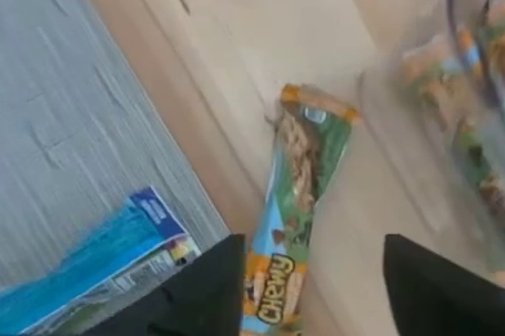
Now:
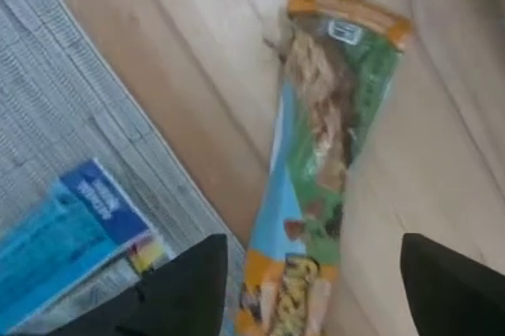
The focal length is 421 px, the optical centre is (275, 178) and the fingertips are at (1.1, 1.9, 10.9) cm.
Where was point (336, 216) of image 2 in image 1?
[307, 230]
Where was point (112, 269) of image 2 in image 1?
[159, 256]
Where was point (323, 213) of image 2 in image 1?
[298, 227]
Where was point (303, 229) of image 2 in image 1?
[284, 237]
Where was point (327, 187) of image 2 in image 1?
[301, 210]
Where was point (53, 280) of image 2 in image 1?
[120, 259]
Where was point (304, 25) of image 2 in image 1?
[290, 109]
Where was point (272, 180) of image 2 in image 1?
[265, 205]
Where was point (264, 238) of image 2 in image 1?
[258, 242]
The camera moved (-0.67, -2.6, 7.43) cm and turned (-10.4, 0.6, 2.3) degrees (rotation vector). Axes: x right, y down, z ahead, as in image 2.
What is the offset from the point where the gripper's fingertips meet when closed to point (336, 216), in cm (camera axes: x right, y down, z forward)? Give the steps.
Match in image 1: (307, 230)
Lens distortion: small
With the camera's turn undone = (307, 230) rotated by (10.4, -0.6, -2.3) degrees = (303, 152)
Shift in y = 152 - 216 = -64 px
Pixels from centre = 152 - 178 = -26 px
Depth = (focal length × move down - pixels from centre × move ahead) / shift = (421 × (-2.6) - (-26) × 7.43) / (-64) = (-1094.6 - (-193.18)) / (-64) = -901.42 / (-64) = 14.1 cm
Right of the camera = (x - centre x) × depth / focal length = (336 - 275) × 14.1 / 421 = 2.0 cm
Down from the camera = (y - centre y) × depth / focal length = (216 - 178) × 14.1 / 421 = 1.3 cm
From the fingertips = (right, down, depth) - fingertips = (2.0, 1.3, 14.1) - (1.1, 1.9, 10.9) = (0.9, -0.6, 3.2) cm
Would closing now pinch that exact spot? no
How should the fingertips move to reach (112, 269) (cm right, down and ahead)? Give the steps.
Match in image 1: (159, 256)
Lens distortion: small
With the camera's turn undone = (159, 256) rotated by (10.4, -0.6, -2.3) degrees = (158, 183)
Shift in y = 183 - 269 = -86 px
Pixels from centre = 183 - 178 = 5 px
Depth = (focal length × move down - pixels from centre × move ahead) / shift = (421 × (-2.6) - 5 × 7.43) / (-86) = (-1094.6 - 37.15) / (-86) = -1131.75 / (-86) = 13.2 cm
Right of the camera = (x - centre x) × depth / focal length = (112 - 275) × 13.2 / 421 = -5.1 cm
Down from the camera = (y - centre y) × depth / focal length = (269 - 178) × 13.2 / 421 = 2.9 cm
From the fingertips = (right, down, depth) - fingertips = (-5.1, 2.9, 13.2) - (1.1, 1.9, 10.9) = (-6.2, 1.0, 2.3) cm
Would closing now pinch that exact spot? no
